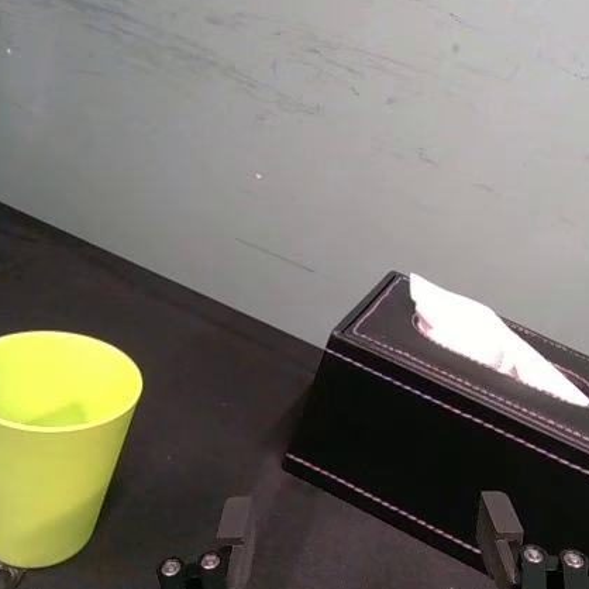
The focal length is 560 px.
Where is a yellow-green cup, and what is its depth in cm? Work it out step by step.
Pixel: (48, 398)
Endpoints: (40, 332), (77, 551)
Size in pixels = √((77 − 40)² + (551 − 332)²) = 222 px
Actual size ≈ 9.4 cm
Distance = focal length × actual size / size in pixels = 560 × 9.4 / 222 = 23.7 cm
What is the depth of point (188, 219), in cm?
74.7
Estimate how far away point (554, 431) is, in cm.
26.3
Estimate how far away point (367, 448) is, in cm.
29.8
